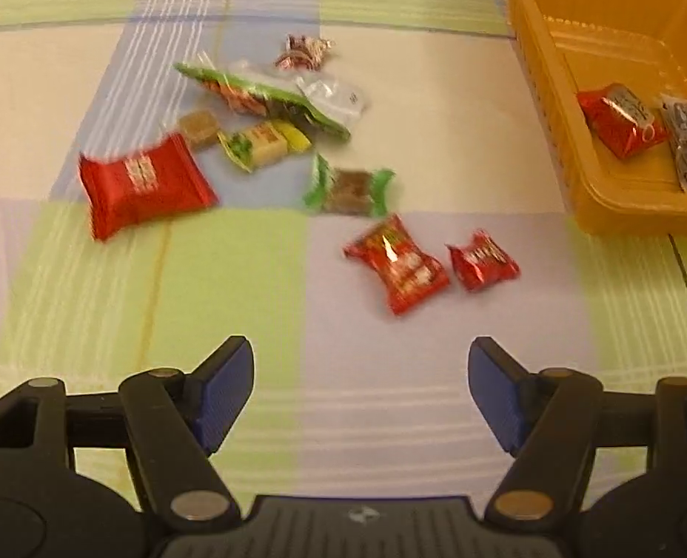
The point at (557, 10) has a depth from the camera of 0.392 m.
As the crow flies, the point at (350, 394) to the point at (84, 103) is 0.246 m.
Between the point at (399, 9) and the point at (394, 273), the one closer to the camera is the point at (394, 273).
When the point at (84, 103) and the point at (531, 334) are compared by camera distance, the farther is the point at (84, 103).
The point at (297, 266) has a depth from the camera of 0.270 m.
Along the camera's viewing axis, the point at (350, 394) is 0.239 m out.
